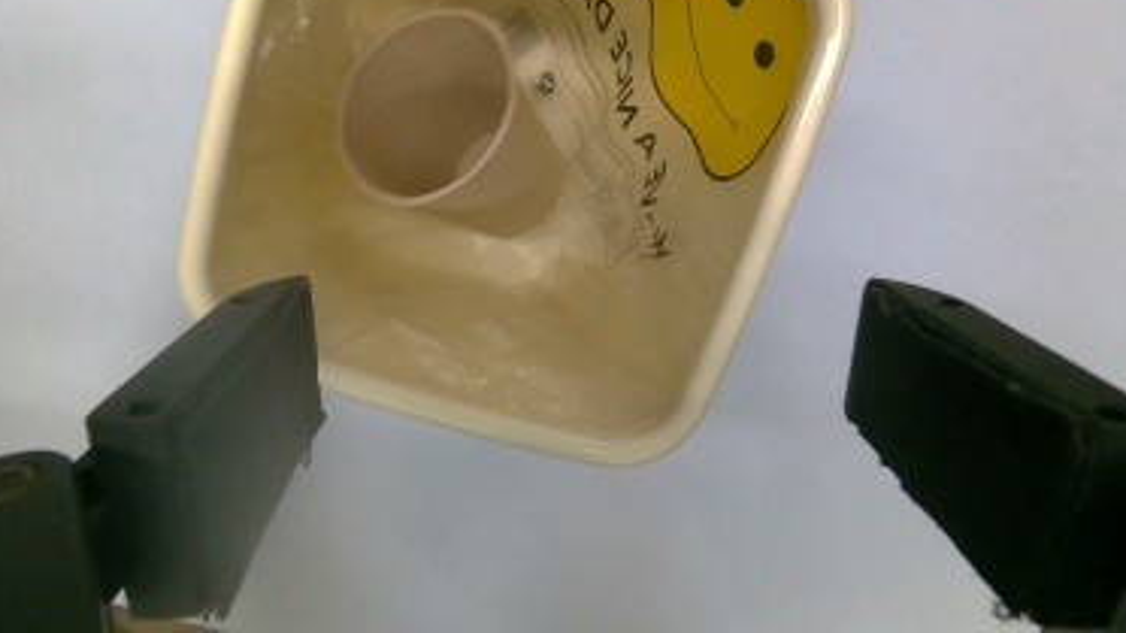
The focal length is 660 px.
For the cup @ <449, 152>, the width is 8.5 centimeters.
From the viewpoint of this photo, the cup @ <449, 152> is 31.1 centimeters away.
